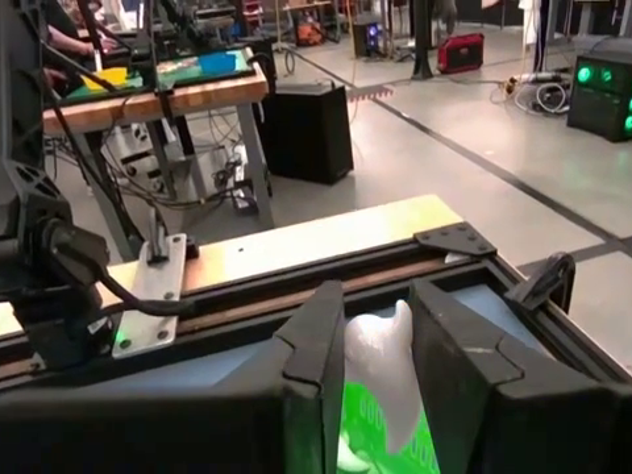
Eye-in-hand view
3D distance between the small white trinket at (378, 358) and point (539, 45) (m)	4.325
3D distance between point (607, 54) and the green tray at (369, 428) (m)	3.289
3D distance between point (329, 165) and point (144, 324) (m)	2.154
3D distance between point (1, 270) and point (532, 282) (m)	0.381
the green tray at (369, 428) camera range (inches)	10.1
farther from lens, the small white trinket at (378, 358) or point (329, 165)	point (329, 165)
